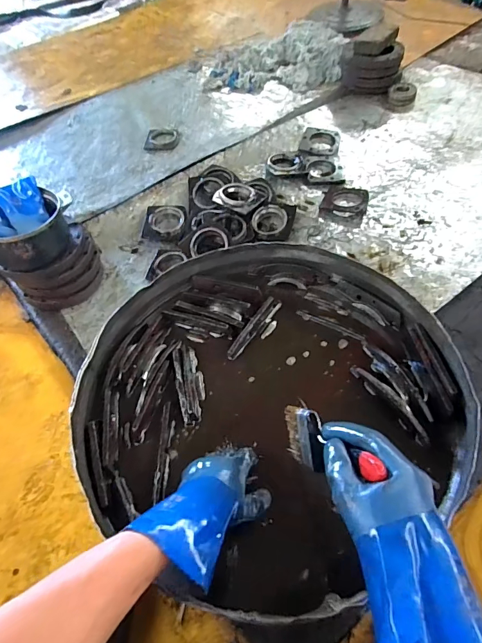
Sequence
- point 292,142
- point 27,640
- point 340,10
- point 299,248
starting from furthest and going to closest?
1. point 340,10
2. point 292,142
3. point 299,248
4. point 27,640

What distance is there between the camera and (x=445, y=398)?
0.60 metres

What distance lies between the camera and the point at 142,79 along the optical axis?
2.11 metres

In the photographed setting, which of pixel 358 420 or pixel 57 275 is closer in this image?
pixel 358 420

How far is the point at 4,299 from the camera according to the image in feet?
4.30

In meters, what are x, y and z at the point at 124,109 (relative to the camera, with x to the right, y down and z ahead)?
(-0.566, -1.033, 1.953)

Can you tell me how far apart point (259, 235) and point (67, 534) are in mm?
1005

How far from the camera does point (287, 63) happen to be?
195.8cm

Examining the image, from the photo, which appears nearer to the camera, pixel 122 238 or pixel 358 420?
pixel 358 420

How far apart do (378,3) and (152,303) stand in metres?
2.39

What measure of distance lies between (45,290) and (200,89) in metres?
1.38

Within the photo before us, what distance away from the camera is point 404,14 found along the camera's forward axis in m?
2.14

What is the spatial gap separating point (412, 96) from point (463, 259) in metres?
0.91

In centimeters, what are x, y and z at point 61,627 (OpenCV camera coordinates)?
(-15.4, 26.2, 34.3)

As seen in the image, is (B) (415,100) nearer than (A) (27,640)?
No

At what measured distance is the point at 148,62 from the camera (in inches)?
87.61

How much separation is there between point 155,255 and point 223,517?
1.02 metres

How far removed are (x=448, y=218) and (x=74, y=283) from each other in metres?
1.24

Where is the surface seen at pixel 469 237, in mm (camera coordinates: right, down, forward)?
(737, -271, 1291)

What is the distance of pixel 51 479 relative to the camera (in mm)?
985

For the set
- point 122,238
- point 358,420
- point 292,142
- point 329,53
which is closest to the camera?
point 358,420

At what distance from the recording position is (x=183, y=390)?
0.66 meters

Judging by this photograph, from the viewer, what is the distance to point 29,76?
7.415ft
